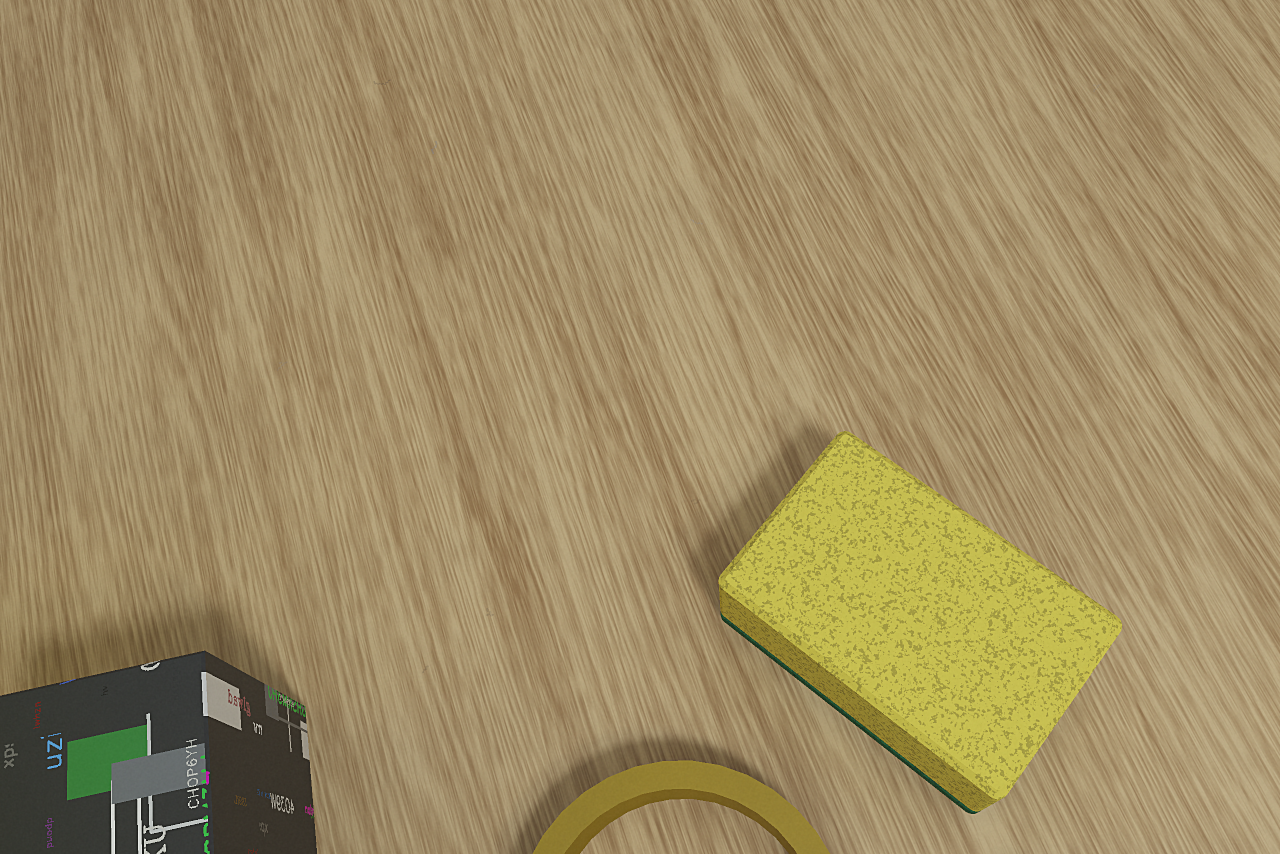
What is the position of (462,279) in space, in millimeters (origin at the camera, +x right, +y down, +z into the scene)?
(-65, -54, 425)

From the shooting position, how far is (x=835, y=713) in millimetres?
351

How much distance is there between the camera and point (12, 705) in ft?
0.96

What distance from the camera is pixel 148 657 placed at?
1.232 feet

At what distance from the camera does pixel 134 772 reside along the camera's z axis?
284 mm

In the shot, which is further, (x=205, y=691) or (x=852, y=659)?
(x=852, y=659)

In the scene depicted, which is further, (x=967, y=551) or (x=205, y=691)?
(x=967, y=551)

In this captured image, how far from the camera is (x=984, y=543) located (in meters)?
0.33

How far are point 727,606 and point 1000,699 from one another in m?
0.08

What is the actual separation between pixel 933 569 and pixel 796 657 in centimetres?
4.6

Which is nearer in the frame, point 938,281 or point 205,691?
point 205,691

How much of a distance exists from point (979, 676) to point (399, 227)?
261 mm

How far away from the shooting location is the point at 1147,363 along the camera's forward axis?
39.0 centimetres

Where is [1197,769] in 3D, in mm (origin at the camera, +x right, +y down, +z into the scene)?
(161, 99, 337)

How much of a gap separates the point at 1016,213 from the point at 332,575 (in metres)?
0.27

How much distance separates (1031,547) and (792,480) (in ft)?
0.26

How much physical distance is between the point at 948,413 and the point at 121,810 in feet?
0.89

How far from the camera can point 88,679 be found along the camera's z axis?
0.29 metres

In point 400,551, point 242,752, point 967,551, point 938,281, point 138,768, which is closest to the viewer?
point 138,768

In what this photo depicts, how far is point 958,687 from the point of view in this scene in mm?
313

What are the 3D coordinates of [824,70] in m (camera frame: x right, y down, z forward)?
(0.071, -0.138, 0.451)

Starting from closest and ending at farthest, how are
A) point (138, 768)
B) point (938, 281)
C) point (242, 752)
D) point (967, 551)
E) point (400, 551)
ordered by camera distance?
point (138, 768), point (242, 752), point (967, 551), point (400, 551), point (938, 281)

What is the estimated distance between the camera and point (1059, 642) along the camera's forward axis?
1.035ft
